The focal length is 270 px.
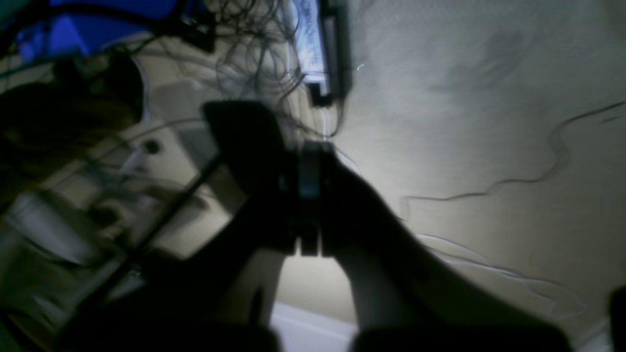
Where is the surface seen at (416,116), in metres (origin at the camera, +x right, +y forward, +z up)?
(0.084, 0.217, 0.049)

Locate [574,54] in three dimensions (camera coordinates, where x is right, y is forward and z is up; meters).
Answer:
(0.163, 0.163, 0.076)

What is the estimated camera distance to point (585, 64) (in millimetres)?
165

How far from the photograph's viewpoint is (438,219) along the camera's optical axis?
270 millimetres

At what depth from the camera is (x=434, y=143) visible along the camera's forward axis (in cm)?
22.5

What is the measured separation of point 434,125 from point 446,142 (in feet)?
0.060

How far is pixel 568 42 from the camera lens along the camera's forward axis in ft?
0.528

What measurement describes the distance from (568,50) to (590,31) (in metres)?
0.013

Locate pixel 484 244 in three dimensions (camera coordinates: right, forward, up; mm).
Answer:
(175, 271, -69)

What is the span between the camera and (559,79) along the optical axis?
0.569 ft

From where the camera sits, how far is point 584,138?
18.8cm

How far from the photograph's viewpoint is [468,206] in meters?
0.251

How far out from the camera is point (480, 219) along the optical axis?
255 millimetres

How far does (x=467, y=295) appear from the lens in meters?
0.052
